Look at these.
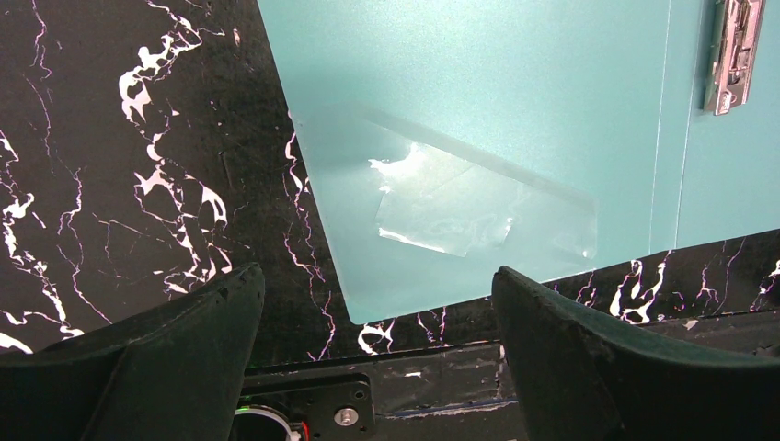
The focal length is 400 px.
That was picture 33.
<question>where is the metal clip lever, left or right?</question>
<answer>Right</answer>
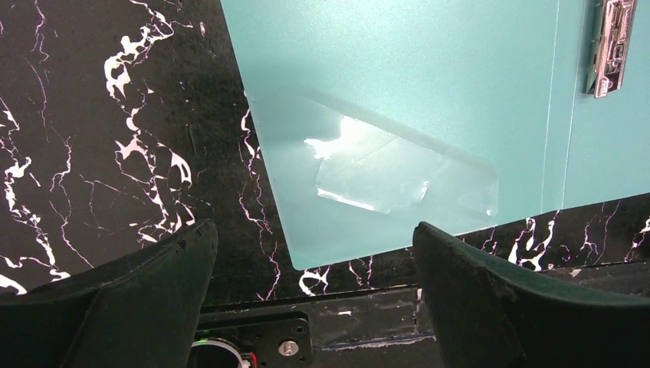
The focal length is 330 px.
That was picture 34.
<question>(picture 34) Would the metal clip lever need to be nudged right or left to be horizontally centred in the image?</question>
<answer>Left</answer>
